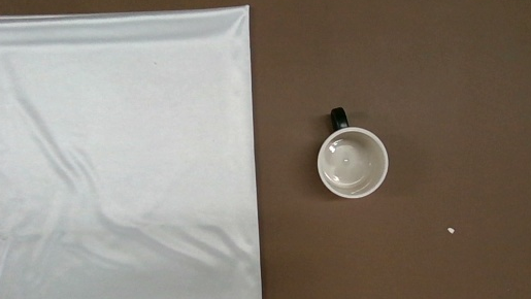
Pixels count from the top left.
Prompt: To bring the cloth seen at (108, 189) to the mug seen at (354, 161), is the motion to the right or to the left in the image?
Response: right

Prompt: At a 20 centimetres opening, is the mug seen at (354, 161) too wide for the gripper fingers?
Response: No.

